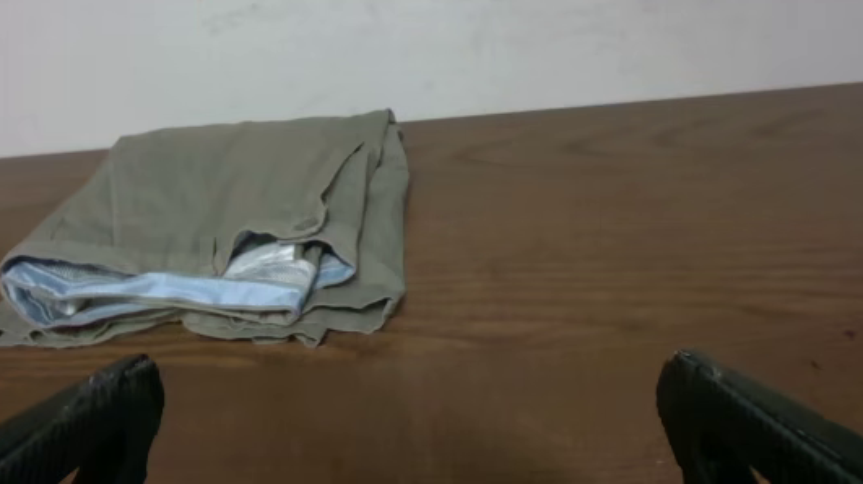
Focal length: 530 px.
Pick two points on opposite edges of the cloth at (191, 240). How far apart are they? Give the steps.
Physical size ≈ 25.8 cm
Opposite edges: (6, 256), (401, 222)
Apparent size = √((401 − 6)² + (256 − 222)²) = 396 px
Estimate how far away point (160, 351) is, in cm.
33.7
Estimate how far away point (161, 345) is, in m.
0.343
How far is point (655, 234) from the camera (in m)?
0.402
